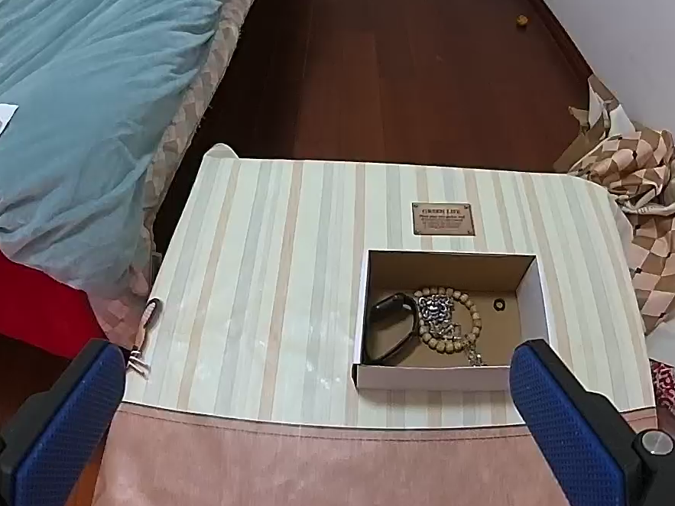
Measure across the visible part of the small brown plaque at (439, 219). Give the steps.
Actual span: about 7.5 cm
Opposite edges: (412, 219), (472, 219)
Span in pixels = 472 - 412 = 60 px
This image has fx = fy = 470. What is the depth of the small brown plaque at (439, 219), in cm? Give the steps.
Distance = focal length * actual span / span in pixels = 470 * 7.5 / 60 = 58.8 cm
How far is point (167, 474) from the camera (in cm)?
38.4
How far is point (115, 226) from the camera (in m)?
0.524
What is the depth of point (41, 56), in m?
0.667
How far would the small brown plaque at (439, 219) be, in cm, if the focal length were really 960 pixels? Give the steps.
Distance = focal length * actual span / span in pixels = 960 * 7.5 / 60 = 120.0 cm
